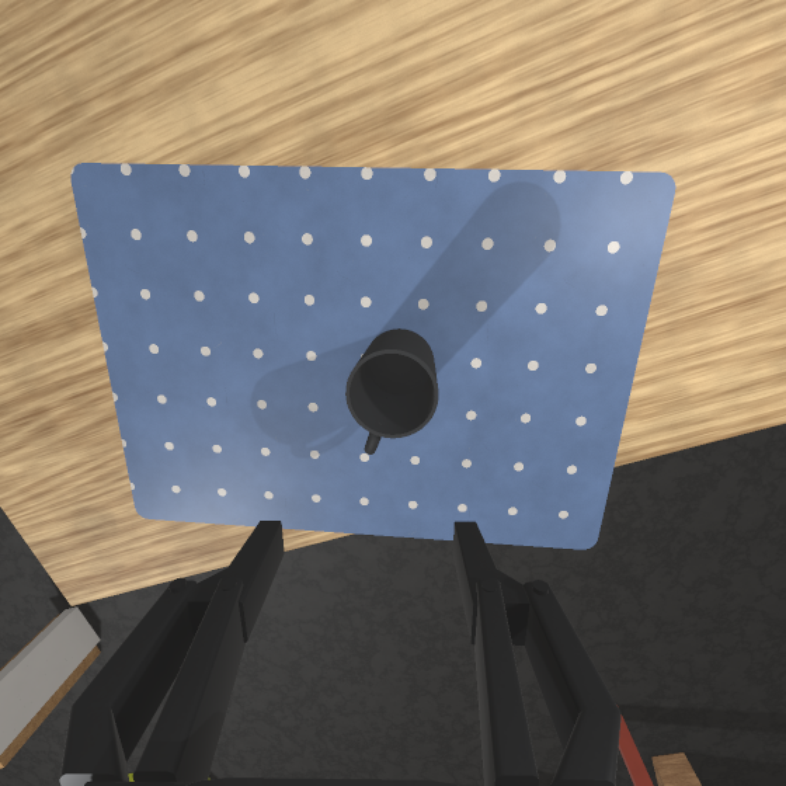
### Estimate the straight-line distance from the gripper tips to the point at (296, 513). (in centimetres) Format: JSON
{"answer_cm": 33.0}

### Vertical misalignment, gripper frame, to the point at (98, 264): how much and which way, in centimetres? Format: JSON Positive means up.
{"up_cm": 11.1}

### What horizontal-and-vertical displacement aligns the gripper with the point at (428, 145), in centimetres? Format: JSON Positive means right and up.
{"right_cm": 3.8, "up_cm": 20.7}

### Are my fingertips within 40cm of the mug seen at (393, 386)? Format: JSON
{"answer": true}

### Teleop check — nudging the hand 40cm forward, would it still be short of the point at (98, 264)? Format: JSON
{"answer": false}

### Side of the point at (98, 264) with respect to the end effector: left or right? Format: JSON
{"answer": "left"}

